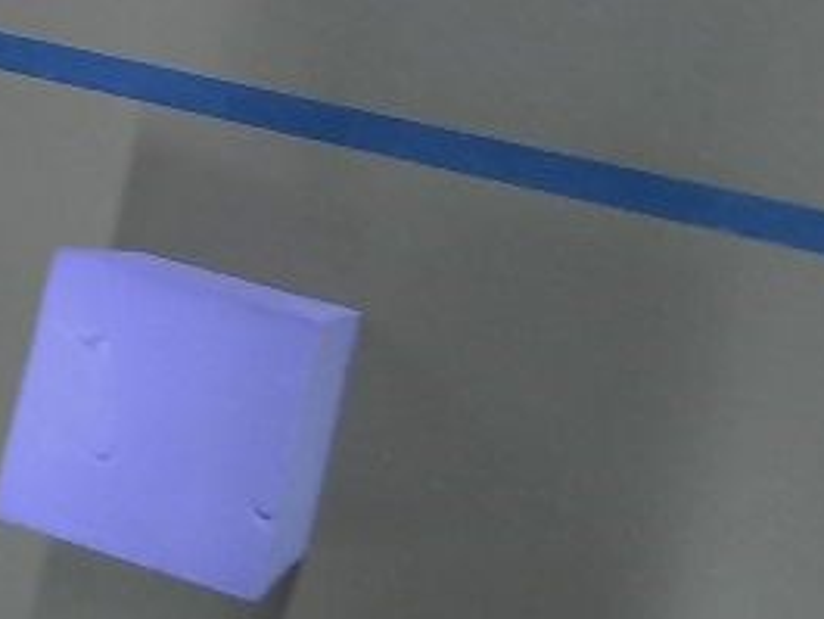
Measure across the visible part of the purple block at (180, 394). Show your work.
Physical size ~ 6.4 cm
Endpoints: (138, 565), (211, 275)
Apparent size = sqrt((211 - 138)**2 + (565 - 275)**2) = 299 px
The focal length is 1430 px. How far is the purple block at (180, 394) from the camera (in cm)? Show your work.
Depth = focal length * physical size / apparent size = 1430 * 6.4 / 299 = 30.6 cm
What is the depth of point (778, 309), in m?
0.34
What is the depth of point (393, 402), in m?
0.36
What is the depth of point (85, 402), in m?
0.31
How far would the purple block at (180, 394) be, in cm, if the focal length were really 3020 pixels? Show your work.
Depth = focal length * physical size / apparent size = 3020 * 6.4 / 299 = 64.6 cm
